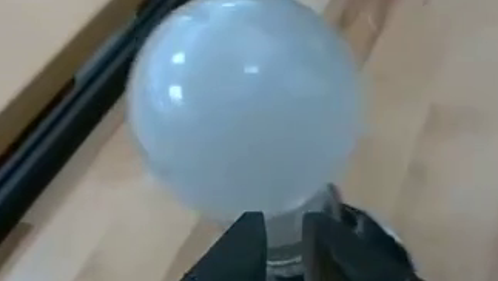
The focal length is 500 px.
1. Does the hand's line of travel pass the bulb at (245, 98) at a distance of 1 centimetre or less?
no
